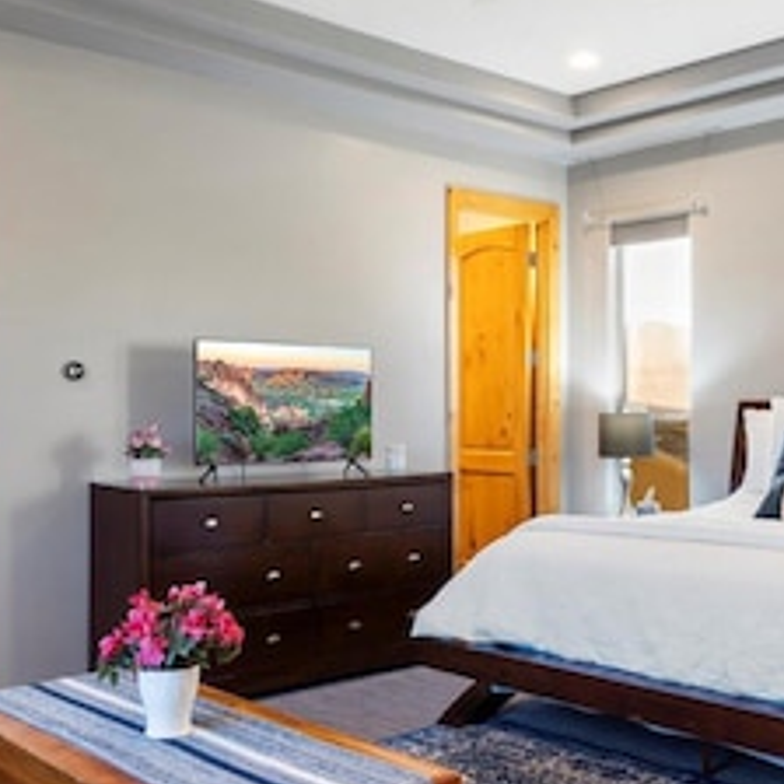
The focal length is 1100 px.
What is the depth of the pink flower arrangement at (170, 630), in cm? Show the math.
Opposite edges: (99, 640), (244, 638)
True span ≈ 28.9 cm
Apparent span = √((244 − 99)² + (640 − 638)²) = 145 px
Depth = focal length × true span ÷ apparent span = 1100 × 28.9 ÷ 145 = 219.2 cm
